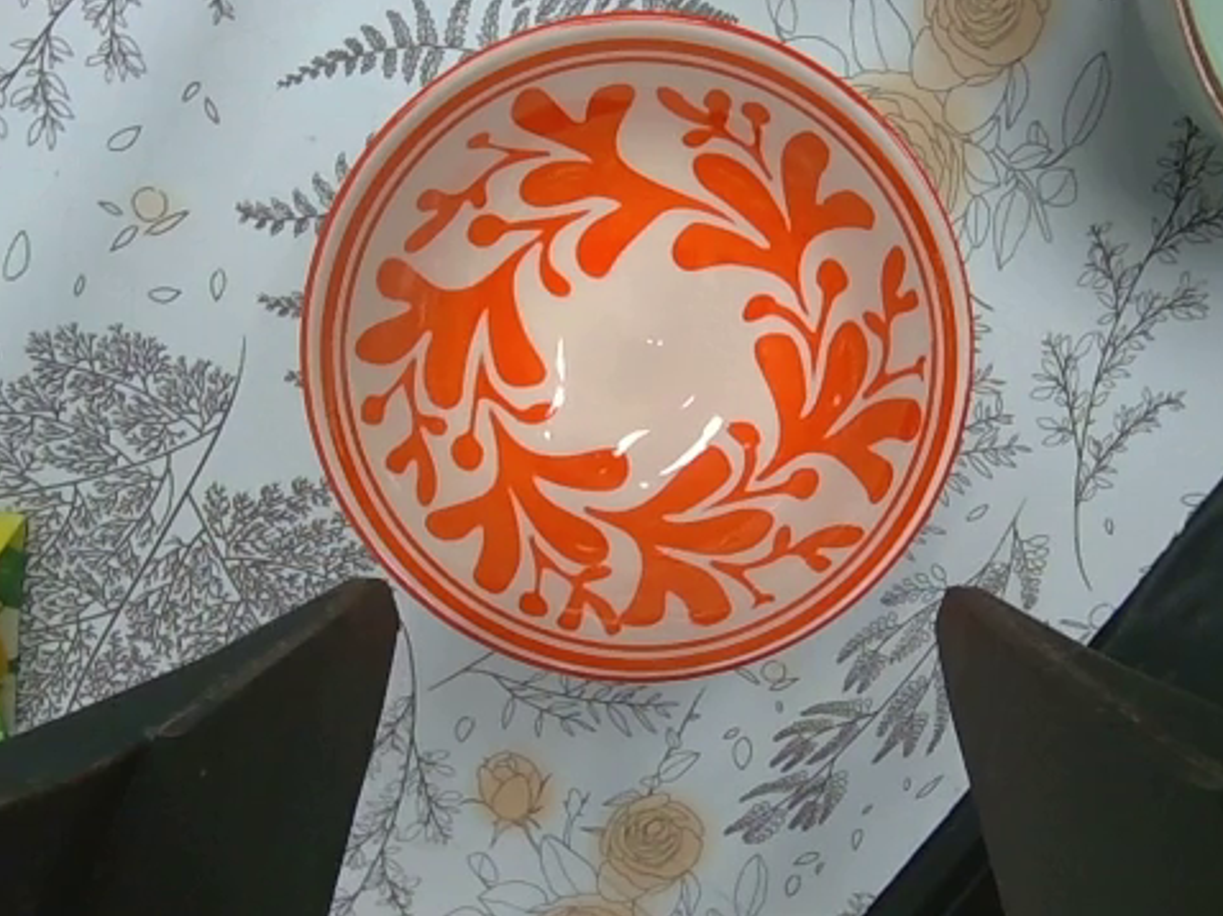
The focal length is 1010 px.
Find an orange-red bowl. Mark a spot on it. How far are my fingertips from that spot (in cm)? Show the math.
Where the fingertips would meet: pixel (664, 606), depth ~ 14.9 cm
Orange-red bowl: pixel (638, 346), depth ~ 21.5 cm
Forward = object depth - fingertip depth = 21.5 - 14.9 = 6.6 cm
Right of the fingertips ~ -0.6 cm
Down from the fingertips ~ -4.8 cm
Distance = sqrt(forward**2 + right**2 + down**2) = sqrt(6.6**2 + (-0.6)**2 + (-4.8)**2) = 8.2 cm
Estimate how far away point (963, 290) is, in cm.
17.0
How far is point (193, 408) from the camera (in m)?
0.23
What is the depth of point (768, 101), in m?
0.17
